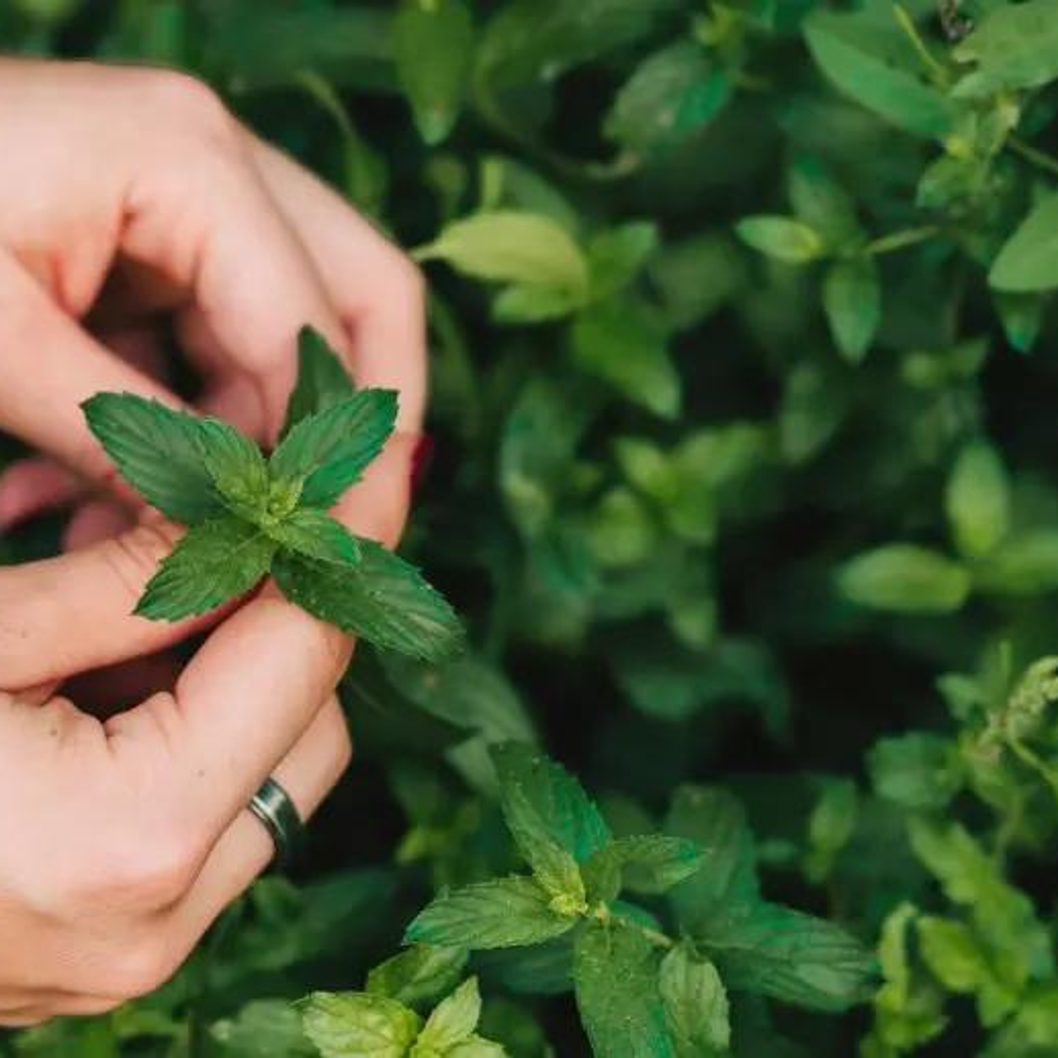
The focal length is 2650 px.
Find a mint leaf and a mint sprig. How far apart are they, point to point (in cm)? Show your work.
Mint leaf: pixel (375, 600), depth ≈ 47.3 cm
Mint sprig: pixel (277, 508), depth ≈ 47.6 cm
Gap in the image plane ≈ 2.4 cm
Depth gap = 47.6 − 47.3 = 0.3 cm
Total distance = √(gap in the image plane² + depth gap²) = √(2.4² + 0.3²) = 2.4 cm
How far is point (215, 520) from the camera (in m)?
0.478
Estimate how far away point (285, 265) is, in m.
0.515
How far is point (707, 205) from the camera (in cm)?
61.2
